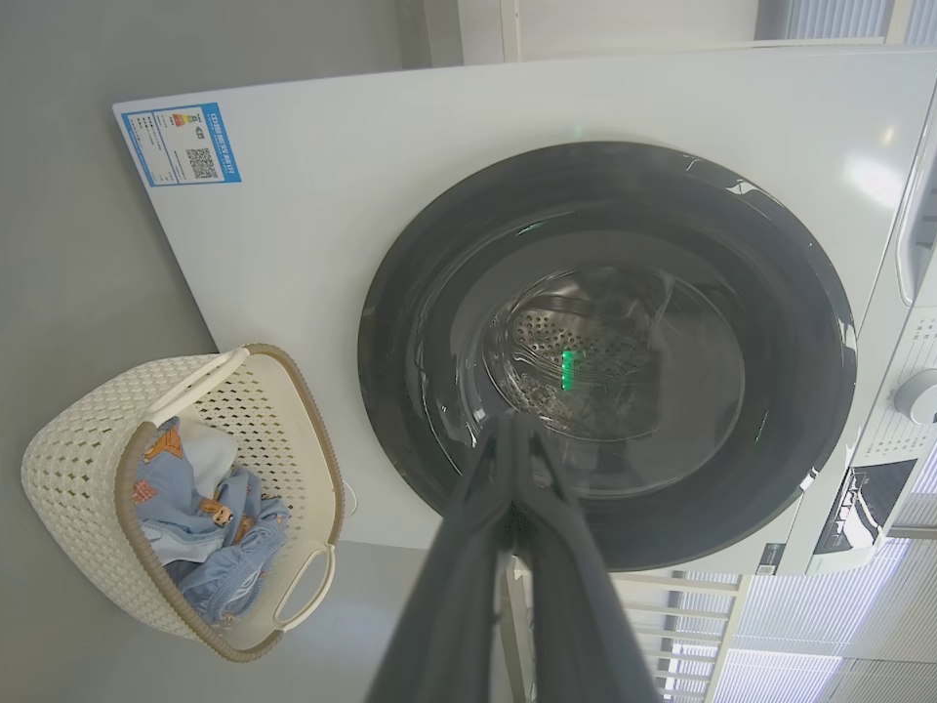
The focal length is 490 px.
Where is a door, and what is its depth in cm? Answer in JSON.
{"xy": [390, 343], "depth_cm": 46.7}
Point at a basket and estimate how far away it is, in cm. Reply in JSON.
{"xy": [79, 439], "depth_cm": 36.3}
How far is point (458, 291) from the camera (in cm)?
44.6
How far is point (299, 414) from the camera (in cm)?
54.6
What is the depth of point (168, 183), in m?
0.449
